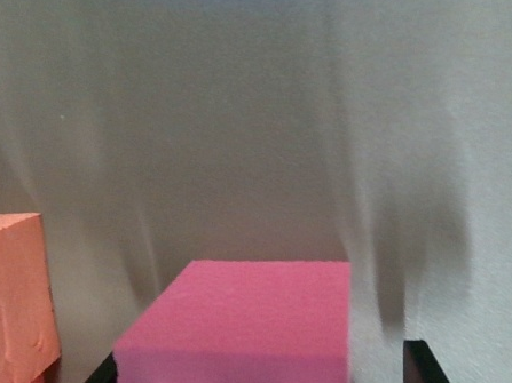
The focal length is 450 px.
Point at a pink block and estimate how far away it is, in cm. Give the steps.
Location: (233, 367)
Opposite edges: (116, 360), (347, 360)
Size in the image = 347 - 116 = 231 px
Physical size ≈ 5.9 cm
Depth = focal length × physical size / size in the image = 450 × 5.9 / 231 = 11.5 cm
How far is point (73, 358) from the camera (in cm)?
18.3
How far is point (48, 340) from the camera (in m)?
0.176
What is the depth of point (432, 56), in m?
0.147
